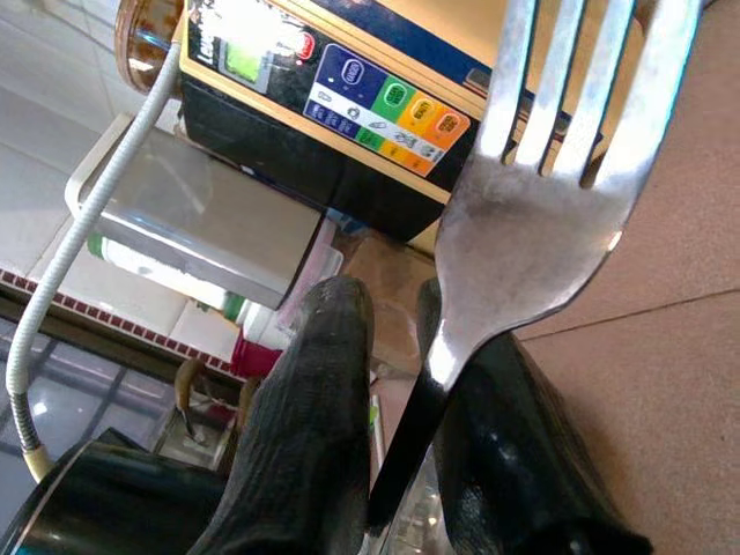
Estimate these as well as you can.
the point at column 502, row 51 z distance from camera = 8 centimetres
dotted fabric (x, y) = not in view
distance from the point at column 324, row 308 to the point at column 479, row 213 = 3 centimetres
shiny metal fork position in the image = column 544, row 195
